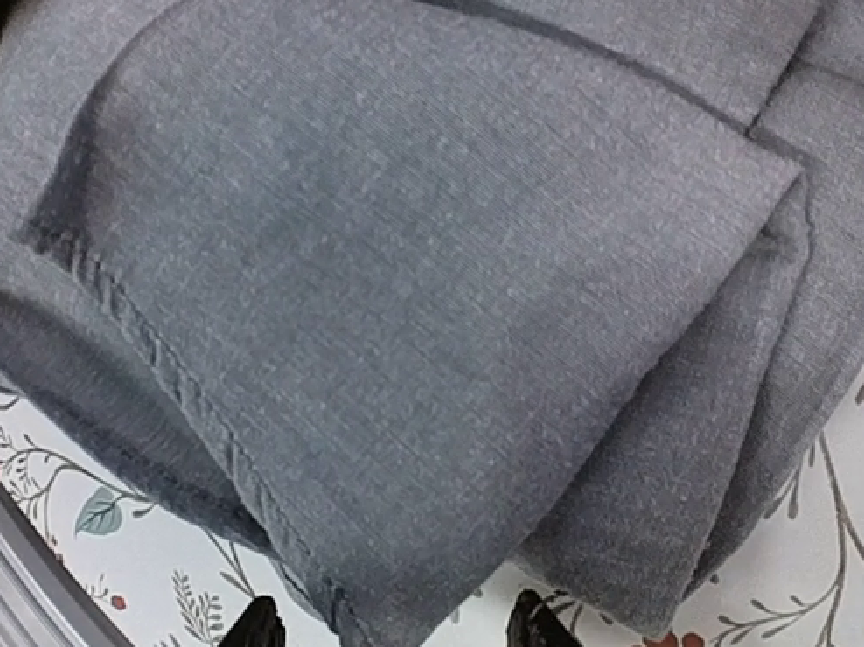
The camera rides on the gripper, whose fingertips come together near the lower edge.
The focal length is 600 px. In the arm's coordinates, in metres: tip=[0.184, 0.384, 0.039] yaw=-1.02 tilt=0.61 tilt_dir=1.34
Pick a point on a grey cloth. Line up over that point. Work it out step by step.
Grey cloth: at (439, 240)
Where the gripper would land: (394, 620)
Gap right in the picture: about 0.010 m
Gap up in the picture: about 0.063 m
Picture right, in the arm's axes = (cos(yaw), sin(yaw)) = (cos(-1.02), sin(-1.02)) = (0.523, -0.852)
Picture up, in the arm's axes = (-sin(yaw), cos(yaw)) = (0.852, 0.523)
Move = gap right * picture right + gap up * picture up = 0.010 * (0.523, -0.852) + 0.063 * (0.852, 0.523) = (0.059, 0.024) m
Target = tip + move = (0.184, 0.384) + (0.059, 0.024) = (0.243, 0.408) m
Distance to move = sqrt(0.059^2 + 0.024^2) = 0.064 m
Lined up before moving (within 0.02 m)? 0.064 >= 0.02, so no
